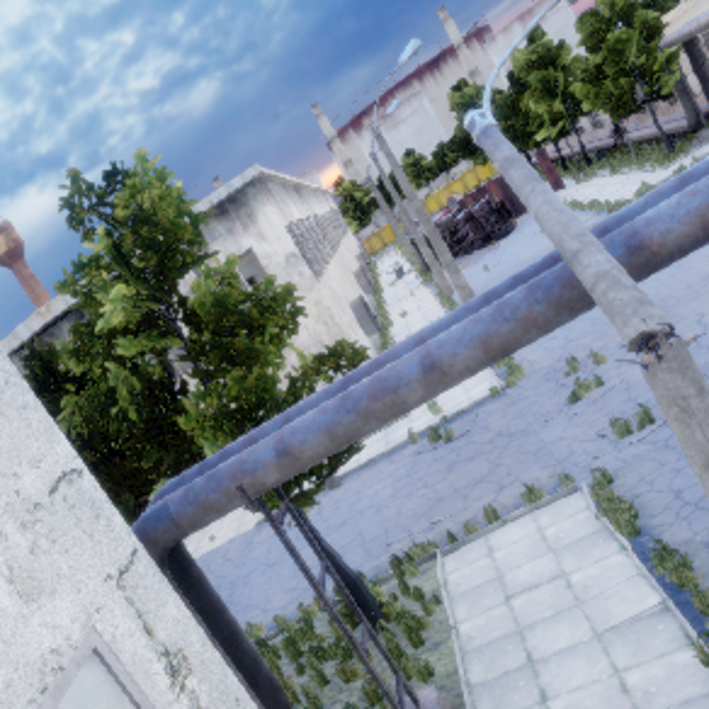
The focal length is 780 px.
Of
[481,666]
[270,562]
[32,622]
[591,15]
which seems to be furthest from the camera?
[591,15]

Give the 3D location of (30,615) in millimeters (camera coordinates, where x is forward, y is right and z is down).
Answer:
(5940, -2734, 2187)

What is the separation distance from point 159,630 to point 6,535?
2.27 m

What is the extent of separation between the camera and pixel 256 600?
64.8 feet

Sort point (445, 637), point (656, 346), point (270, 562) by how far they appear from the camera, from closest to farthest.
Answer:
point (656, 346) → point (445, 637) → point (270, 562)

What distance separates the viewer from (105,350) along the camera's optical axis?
13.0 meters

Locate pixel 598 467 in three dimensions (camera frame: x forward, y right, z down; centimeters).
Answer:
(1589, 449, 231)

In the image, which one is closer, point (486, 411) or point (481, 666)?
point (481, 666)

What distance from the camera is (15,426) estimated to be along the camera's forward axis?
748cm

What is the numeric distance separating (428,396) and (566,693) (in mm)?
5030

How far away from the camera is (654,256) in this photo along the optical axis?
8696mm

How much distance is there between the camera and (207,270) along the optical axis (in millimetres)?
15011

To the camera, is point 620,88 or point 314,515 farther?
point 620,88

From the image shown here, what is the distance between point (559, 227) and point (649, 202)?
1428mm

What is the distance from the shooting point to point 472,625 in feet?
44.6

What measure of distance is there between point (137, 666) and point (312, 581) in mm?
3014

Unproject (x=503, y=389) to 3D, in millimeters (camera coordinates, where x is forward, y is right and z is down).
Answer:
(25324, 4310, 1318)

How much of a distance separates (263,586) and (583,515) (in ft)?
29.4

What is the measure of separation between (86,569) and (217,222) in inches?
952

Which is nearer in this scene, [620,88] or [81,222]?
[81,222]

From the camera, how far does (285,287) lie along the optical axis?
14.0m

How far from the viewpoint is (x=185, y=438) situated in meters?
13.7

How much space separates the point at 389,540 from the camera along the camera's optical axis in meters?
18.9
